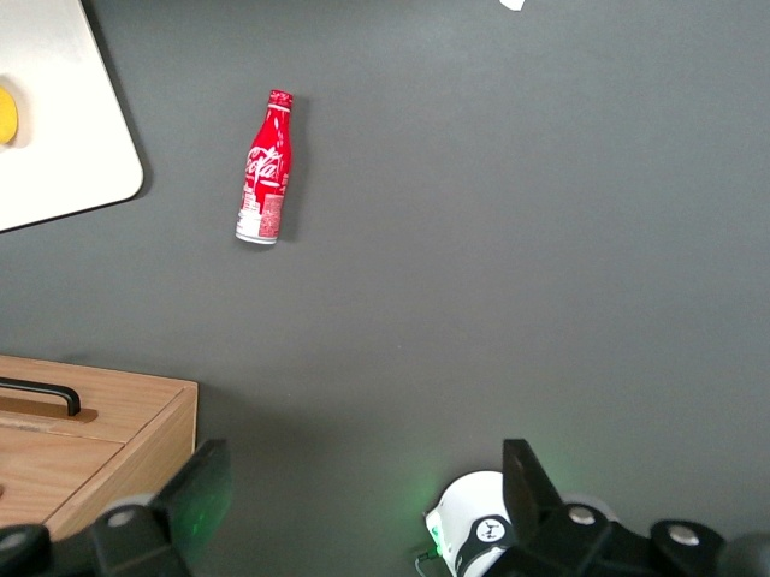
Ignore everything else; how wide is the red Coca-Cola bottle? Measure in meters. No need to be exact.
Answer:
Approximately 0.05 meters
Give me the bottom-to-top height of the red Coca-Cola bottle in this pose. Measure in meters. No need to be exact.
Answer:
Approximately 0.05 meters
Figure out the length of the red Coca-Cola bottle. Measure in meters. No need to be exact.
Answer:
Approximately 0.18 meters
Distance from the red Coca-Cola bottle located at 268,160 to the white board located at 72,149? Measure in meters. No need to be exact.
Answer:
Approximately 0.26 meters
